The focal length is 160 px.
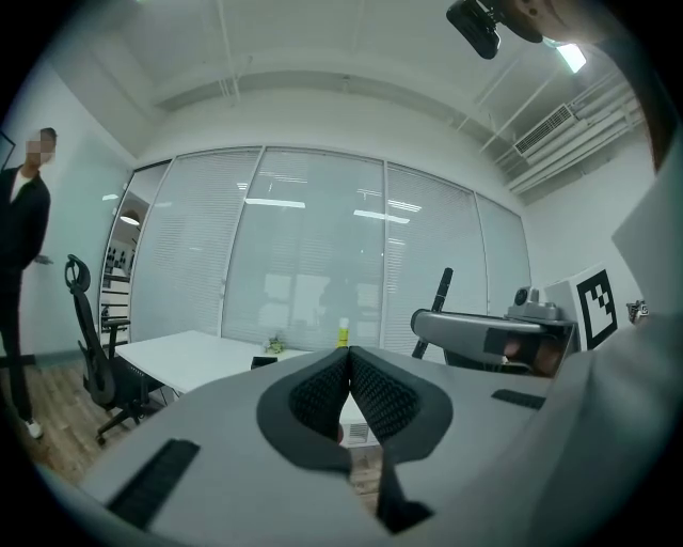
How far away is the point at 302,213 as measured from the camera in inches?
43.78

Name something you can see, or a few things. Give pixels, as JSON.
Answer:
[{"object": "pen holder", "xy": [263, 363]}]

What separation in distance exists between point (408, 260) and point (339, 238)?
535 mm

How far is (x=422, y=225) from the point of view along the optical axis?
4.041 feet

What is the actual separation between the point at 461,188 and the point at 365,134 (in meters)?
1.16

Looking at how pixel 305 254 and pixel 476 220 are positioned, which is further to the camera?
pixel 476 220

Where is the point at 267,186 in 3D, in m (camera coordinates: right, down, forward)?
(-0.591, -0.670, 1.109)

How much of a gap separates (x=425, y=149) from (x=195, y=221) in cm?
230.8

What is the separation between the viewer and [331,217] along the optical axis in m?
1.13

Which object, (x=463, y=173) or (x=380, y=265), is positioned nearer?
(x=380, y=265)

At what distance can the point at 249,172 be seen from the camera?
3.634ft

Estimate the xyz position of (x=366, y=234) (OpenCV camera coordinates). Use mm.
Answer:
(174, -272, 1148)

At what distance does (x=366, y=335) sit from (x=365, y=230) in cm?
74.8

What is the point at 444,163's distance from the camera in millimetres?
1403

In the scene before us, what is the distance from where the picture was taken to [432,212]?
127.5 centimetres

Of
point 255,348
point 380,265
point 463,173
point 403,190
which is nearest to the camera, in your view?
point 255,348

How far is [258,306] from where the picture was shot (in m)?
0.97

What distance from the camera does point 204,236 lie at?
3.211 feet
